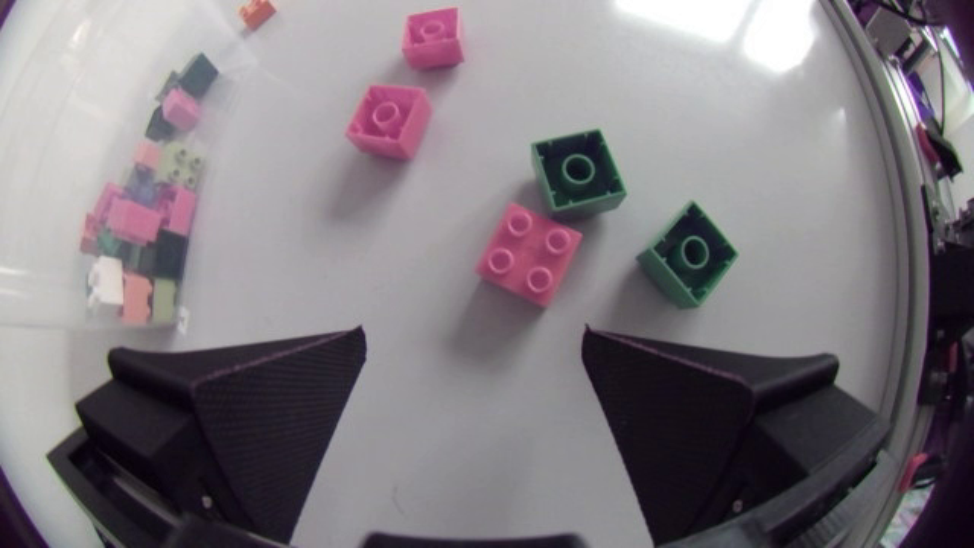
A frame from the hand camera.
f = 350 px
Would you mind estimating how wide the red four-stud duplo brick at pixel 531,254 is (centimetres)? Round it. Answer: That'd be about 3 centimetres.
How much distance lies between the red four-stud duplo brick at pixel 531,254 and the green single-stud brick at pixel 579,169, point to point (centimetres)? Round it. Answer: Around 4 centimetres.
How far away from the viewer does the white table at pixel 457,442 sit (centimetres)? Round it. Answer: Around 14 centimetres.
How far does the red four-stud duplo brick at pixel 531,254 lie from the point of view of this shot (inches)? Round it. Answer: 5 inches.
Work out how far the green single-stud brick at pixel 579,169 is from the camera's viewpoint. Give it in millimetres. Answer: It's about 138 millimetres away.
